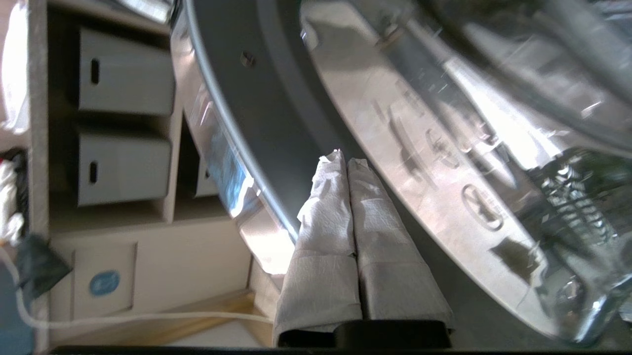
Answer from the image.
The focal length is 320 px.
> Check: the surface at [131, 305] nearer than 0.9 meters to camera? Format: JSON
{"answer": false}
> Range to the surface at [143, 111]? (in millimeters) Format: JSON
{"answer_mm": 1086}
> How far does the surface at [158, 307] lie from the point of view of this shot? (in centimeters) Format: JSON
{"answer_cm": 126.9}
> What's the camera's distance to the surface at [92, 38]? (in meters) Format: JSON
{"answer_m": 0.941}
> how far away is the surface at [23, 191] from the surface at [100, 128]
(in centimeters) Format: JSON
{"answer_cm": 29.0}
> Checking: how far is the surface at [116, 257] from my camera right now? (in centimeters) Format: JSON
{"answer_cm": 112.5}
